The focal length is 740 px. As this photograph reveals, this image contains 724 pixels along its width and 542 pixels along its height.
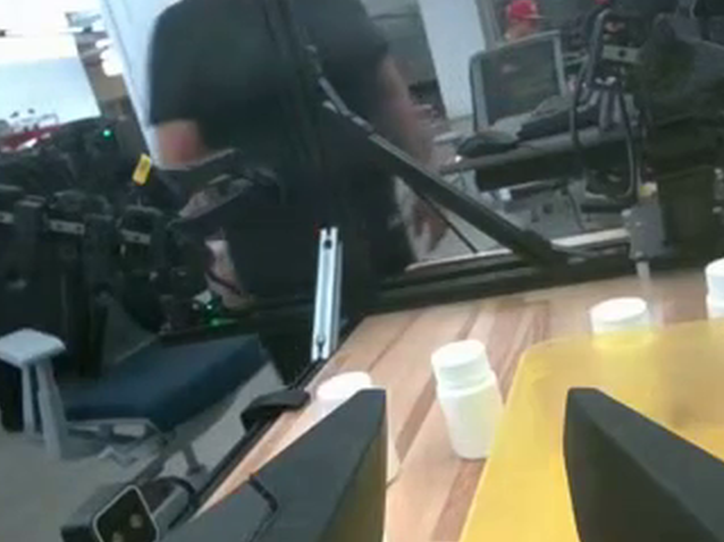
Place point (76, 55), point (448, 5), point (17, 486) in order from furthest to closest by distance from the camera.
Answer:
1. point (76, 55)
2. point (448, 5)
3. point (17, 486)

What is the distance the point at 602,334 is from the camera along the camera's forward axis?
0.442m

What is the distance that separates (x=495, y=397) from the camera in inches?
18.78

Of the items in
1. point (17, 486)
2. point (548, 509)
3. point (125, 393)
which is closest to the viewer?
point (548, 509)

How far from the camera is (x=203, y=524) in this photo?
66 millimetres

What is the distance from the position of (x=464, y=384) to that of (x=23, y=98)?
4294 millimetres

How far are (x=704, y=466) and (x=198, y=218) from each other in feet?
2.829

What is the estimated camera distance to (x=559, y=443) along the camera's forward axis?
1.484 feet

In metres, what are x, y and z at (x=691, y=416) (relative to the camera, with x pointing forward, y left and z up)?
(0.444, -0.204, -0.090)

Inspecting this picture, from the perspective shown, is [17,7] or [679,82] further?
[17,7]

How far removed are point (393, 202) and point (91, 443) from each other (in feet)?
4.113

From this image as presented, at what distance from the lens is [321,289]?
0.780 metres

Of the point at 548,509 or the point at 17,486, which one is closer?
the point at 548,509

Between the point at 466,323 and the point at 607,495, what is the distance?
25.65 inches

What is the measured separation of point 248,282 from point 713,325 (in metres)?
0.649

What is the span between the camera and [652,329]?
0.430 metres

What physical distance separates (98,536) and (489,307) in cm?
44.5

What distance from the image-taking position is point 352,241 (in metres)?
0.825

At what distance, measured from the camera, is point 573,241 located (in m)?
0.800

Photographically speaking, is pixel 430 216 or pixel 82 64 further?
pixel 82 64

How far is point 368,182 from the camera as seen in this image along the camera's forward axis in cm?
83.1

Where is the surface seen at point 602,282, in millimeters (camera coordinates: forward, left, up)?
(727, -241, -12)

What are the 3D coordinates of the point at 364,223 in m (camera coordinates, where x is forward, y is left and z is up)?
(0.834, -0.004, 0.053)
